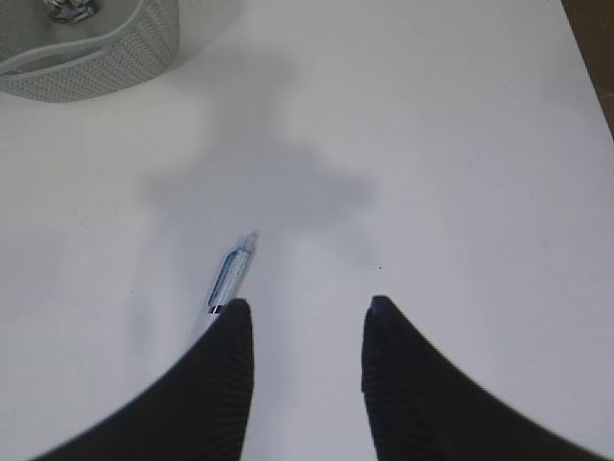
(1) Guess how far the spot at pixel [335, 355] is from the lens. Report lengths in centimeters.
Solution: 34.4 cm
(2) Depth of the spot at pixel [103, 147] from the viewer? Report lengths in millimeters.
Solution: 381 mm
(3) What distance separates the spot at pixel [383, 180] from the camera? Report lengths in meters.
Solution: 0.358 m
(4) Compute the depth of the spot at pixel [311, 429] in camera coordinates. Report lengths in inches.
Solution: 13.3 in
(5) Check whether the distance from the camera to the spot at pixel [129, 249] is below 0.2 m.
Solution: nope
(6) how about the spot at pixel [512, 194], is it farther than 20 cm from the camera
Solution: yep
